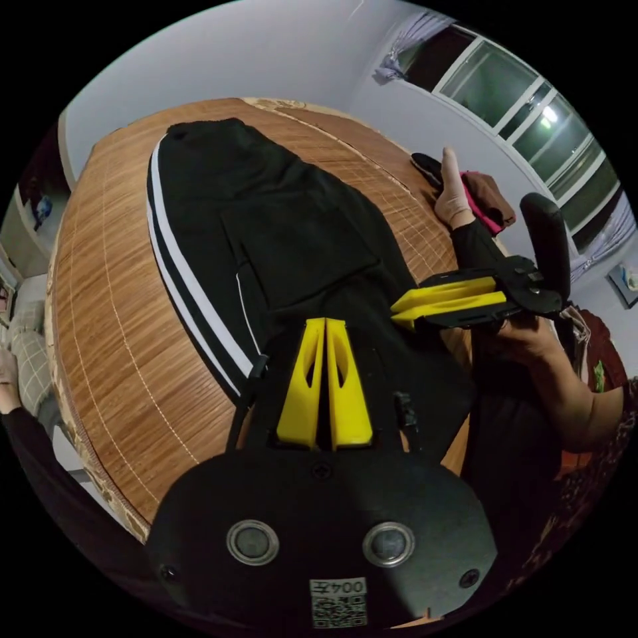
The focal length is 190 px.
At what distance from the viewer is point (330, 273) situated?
0.208m

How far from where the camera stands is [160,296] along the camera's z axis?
0.166 metres

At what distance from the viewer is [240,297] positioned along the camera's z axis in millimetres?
178

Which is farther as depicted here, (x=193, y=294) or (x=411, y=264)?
(x=411, y=264)

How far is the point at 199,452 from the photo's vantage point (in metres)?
0.133

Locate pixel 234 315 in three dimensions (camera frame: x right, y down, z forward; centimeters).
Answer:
(-8.4, -1.0, 17.2)

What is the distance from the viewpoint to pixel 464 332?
13.30 inches

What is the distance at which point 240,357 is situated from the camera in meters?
0.162

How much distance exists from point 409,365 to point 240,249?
24.5cm

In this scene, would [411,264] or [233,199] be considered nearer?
[233,199]

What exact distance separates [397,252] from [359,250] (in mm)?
103

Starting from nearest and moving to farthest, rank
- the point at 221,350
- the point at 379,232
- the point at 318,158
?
1. the point at 221,350
2. the point at 379,232
3. the point at 318,158

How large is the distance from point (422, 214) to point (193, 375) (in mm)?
646

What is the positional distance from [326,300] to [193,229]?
187mm

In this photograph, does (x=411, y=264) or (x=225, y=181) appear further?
(x=411, y=264)

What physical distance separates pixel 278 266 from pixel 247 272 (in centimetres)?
3.4

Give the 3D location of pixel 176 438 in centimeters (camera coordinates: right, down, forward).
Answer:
(-14.0, 10.9, 12.9)

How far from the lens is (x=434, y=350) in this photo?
0.242 m

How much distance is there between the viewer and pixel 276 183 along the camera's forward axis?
0.270 meters

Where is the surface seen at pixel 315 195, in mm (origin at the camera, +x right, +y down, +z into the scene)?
(-9, -210, 261)

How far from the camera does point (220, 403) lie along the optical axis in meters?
0.159

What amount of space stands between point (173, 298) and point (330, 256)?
19.3cm

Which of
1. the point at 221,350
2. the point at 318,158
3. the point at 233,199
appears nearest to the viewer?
the point at 221,350
